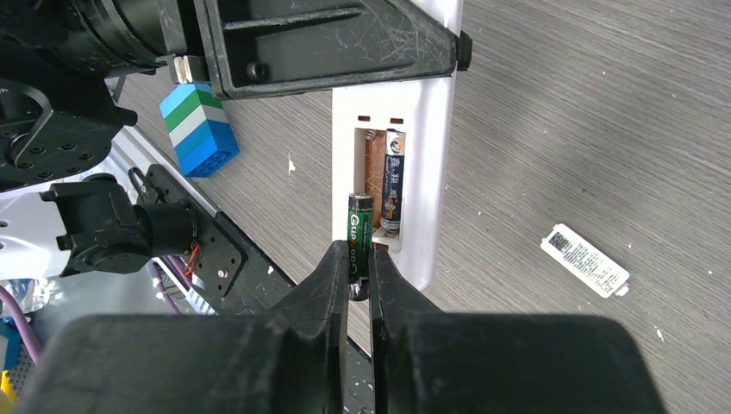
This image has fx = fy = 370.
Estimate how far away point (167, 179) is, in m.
0.473
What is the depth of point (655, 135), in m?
0.246
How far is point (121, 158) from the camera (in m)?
0.531
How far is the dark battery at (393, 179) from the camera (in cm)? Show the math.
True span ~ 4.2 cm
Endpoints: (390, 232), (396, 130)
Apparent span = sqrt((396 - 390)**2 + (232 - 130)**2) = 102 px
Distance from the camera = focal length * true span / apparent span = 370 * 4.2 / 102 = 15.2 cm
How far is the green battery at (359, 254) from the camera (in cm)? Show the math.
True span ~ 4.0 cm
Endpoints: (358, 300), (361, 193)
Apparent span = sqrt((361 - 358)**2 + (300 - 193)**2) = 107 px
Distance from the camera = focal length * true span / apparent span = 370 * 4.0 / 107 = 13.8 cm
